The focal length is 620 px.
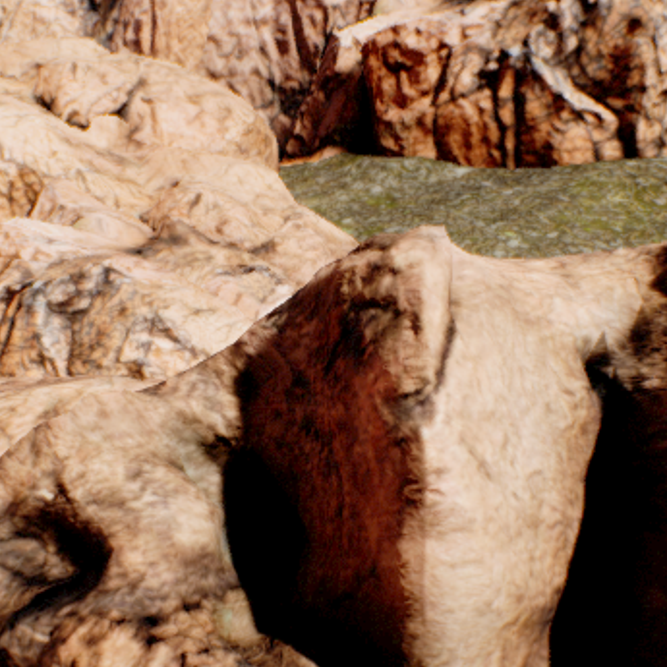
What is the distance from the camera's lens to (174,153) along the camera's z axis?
5101 cm

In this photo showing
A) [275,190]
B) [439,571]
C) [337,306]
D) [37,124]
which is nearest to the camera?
[439,571]

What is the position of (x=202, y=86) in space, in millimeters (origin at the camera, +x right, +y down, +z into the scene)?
(-12363, -22837, 59424)

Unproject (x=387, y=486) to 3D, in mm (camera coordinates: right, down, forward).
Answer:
(302, 871, 3442)

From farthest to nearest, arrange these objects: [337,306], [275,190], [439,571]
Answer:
[275,190], [337,306], [439,571]

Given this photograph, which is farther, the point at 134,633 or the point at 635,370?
the point at 635,370

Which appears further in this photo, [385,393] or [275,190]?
[275,190]

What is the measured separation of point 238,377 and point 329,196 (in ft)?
165

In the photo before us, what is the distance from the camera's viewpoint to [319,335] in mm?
4434

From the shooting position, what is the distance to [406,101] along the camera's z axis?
195 feet

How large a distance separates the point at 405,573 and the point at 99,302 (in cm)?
2327

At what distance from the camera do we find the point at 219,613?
4290 millimetres

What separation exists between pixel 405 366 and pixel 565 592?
5.60 feet

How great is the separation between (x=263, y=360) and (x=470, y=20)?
60.0 m

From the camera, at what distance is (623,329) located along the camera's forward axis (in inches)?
176

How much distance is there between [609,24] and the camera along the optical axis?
51.2m

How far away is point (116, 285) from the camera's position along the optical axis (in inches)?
957

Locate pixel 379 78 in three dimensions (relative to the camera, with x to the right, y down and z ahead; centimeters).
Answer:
(430, -2398, 6118)

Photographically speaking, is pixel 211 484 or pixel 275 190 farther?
pixel 275 190

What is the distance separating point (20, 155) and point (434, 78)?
35.8 meters

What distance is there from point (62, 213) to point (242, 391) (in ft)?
123

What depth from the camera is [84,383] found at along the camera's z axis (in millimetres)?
7913

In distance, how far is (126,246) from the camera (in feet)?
120
